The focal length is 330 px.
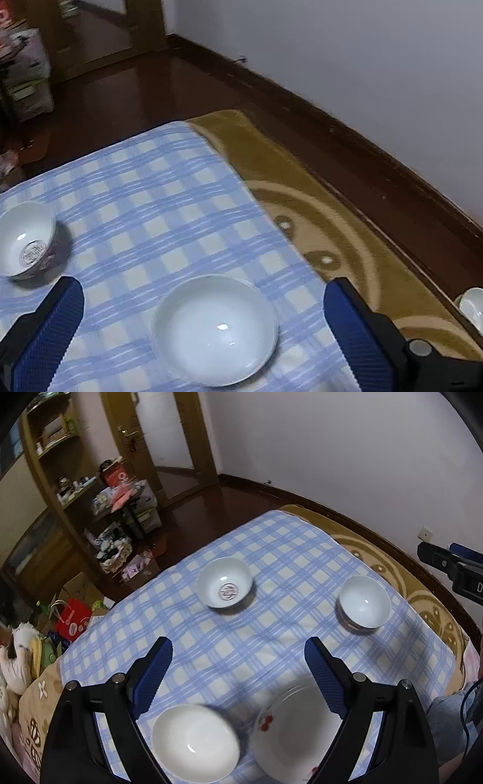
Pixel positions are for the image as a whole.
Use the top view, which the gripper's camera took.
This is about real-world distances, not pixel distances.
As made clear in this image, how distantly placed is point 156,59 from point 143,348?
2017 mm

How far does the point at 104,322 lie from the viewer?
1.048 ft

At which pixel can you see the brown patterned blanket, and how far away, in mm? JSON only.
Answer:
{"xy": [311, 221], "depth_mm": 442}

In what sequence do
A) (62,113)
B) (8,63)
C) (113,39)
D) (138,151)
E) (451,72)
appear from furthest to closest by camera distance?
(113,39)
(62,113)
(8,63)
(451,72)
(138,151)

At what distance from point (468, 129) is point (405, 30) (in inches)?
13.90

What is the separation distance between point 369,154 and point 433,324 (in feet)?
3.045

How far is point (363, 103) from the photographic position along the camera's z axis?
3.631 feet

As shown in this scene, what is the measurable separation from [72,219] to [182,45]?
184.0 centimetres

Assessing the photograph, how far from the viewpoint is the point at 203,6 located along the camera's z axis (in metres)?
1.611

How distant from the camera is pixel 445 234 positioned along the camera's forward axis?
97.0 cm

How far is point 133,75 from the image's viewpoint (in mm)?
1802

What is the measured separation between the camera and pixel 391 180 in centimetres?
112.3

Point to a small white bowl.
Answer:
[478, 311]

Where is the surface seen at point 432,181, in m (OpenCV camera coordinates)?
(0.663, -0.047, 0.989)

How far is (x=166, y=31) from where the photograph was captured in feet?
6.536

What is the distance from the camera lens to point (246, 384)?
0.282 m

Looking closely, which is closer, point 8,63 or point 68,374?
point 68,374

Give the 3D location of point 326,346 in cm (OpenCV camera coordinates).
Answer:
(9.2, 15.7, 30.8)

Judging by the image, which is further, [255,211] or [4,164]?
[4,164]
